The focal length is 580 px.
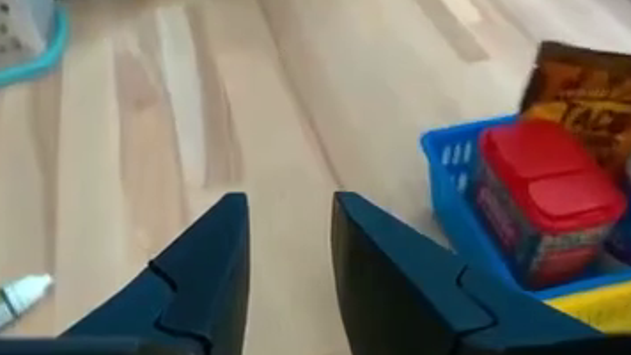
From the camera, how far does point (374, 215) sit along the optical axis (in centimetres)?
9.6

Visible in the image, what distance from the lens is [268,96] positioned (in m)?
0.452

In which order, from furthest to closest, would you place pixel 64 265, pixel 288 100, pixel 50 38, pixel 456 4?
pixel 456 4, pixel 50 38, pixel 288 100, pixel 64 265

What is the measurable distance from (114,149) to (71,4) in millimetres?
221

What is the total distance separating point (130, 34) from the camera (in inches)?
19.90

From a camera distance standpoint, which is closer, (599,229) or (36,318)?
(599,229)

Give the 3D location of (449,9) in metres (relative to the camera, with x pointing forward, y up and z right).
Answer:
(0.539, 0.155, 0.122)

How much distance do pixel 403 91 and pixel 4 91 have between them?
1.067ft

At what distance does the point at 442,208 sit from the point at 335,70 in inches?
6.85

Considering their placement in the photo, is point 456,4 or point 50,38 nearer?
point 50,38

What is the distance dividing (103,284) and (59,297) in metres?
0.026

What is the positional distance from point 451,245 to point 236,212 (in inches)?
11.25

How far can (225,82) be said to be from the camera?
46.3 cm

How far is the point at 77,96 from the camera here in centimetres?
44.6

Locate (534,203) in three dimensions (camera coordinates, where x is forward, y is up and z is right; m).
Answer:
(0.281, -0.011, 0.099)

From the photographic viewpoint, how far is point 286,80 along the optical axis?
18.37 inches

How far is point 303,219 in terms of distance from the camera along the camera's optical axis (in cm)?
37.5

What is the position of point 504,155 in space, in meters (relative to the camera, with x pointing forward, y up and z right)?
(0.299, 0.012, 0.092)

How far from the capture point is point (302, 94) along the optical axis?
455mm

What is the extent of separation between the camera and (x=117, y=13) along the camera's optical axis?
0.528 m

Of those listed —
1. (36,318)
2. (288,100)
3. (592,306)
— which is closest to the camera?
(592,306)

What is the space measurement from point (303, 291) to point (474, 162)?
11.9 cm

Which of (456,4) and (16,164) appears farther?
(456,4)
